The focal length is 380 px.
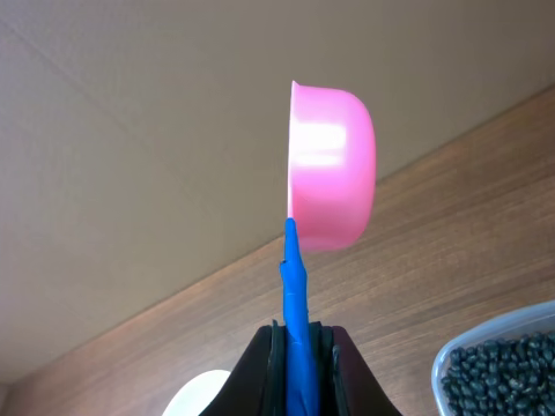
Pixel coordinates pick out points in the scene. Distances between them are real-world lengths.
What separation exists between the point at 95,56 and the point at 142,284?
44.2cm

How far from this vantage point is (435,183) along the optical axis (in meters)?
0.519

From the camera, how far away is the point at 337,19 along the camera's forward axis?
0.406 meters

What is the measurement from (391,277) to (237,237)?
28.0cm

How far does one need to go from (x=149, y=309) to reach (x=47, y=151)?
1.300 ft

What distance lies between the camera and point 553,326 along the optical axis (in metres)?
0.307

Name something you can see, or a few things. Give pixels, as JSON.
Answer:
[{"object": "pink scoop", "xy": [332, 168]}]

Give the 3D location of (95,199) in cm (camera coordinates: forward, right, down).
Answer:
(56.7, -26.5, -1.3)

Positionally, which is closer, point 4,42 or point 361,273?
point 4,42

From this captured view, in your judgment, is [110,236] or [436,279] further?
[110,236]

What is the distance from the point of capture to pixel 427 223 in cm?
49.3

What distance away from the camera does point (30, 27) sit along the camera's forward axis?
1.303 feet

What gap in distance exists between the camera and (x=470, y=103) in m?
0.499

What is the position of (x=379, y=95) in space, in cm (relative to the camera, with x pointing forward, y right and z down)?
(47.9, 13.4, -14.7)

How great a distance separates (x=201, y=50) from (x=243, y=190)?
0.218 m

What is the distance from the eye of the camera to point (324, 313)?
520mm

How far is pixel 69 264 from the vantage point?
66.4 cm

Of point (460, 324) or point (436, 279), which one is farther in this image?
point (436, 279)
